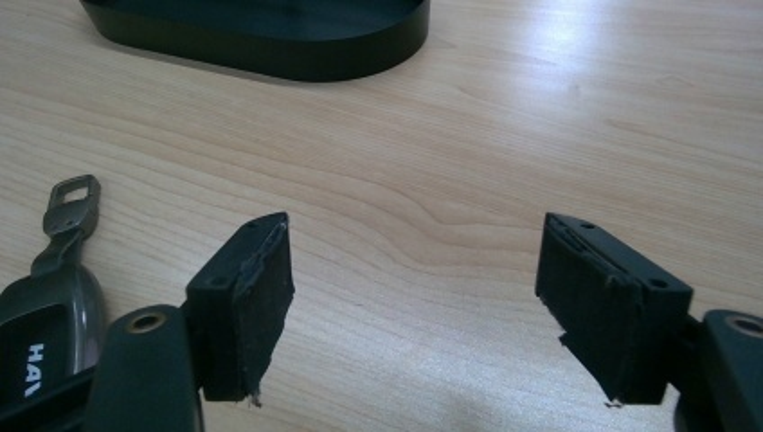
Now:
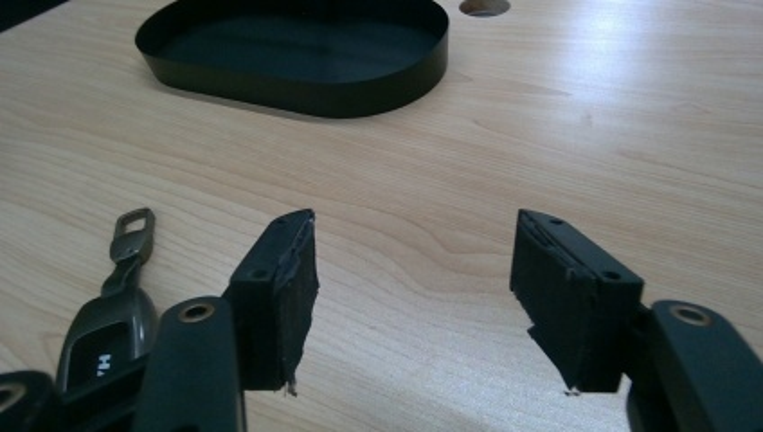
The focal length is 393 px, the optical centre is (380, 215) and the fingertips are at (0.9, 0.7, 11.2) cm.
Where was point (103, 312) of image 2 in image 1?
[34, 294]
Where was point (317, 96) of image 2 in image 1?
[289, 55]
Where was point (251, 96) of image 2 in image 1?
[212, 55]
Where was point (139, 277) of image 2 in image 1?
[81, 253]
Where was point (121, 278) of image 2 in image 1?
[57, 254]
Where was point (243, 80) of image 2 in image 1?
[204, 35]
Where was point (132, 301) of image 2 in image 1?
[72, 281]
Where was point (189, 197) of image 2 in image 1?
[142, 163]
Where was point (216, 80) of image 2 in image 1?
[172, 35]
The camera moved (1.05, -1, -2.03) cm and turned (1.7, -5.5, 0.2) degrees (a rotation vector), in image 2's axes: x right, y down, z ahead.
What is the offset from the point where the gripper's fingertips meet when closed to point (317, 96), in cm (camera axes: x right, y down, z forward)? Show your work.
Match in image 1: (289, 55)
Lens distortion: small
Without the rotation = (289, 55) rotated by (-1.7, 5.5, -0.2) degrees = (328, 71)
Shift in y = 71 - 96 = -25 px
Pixels from centre = 71 - 215 = -144 px
Depth = (focal length × move down - pixels from centre × move ahead) / shift = (393 × (-1) - (-144) × (-2.03)) / (-25) = (-393 - 292.32) / (-25) = -685.32 / (-25) = 27.4 cm
Right of the camera = (x - centre x) × depth / focal length = (317 - 380) × 27.4 / 393 = -4.4 cm
Down from the camera = (y - centre y) × depth / focal length = (96 - 215) × 27.4 / 393 = -8.3 cm
Offset = (right, down, depth) - fingertips = (-4.4, -8.3, 27.4) - (0.9, 0.7, 11.2) = (-5.3, -9.0, 16.2) cm
Between the fingers? no
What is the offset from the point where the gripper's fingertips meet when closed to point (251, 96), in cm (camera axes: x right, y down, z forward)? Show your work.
Match in image 1: (212, 55)
Lens distortion: small
Without the rotation = (212, 55) rotated by (-1.7, 5.5, -0.2) degrees = (256, 74)
Shift in y = 74 - 96 = -22 px
Pixels from centre = 74 - 215 = -141 px
Depth = (focal length × move down - pixels from centre × move ahead) / shift = (393 × (-1) - (-141) × (-2.03)) / (-22) = (-393 - 286.23) / (-22) = -679.23 / (-22) = 30.9 cm
Right of the camera ≈ -10.3 cm
Down from the camera ≈ -9.4 cm
Offset = (right, down, depth) - fingertips = (-10.3, -9.4, 30.9) - (0.9, 0.7, 11.2) = (-11.2, -10.1, 19.7) cm
Between the fingers? no
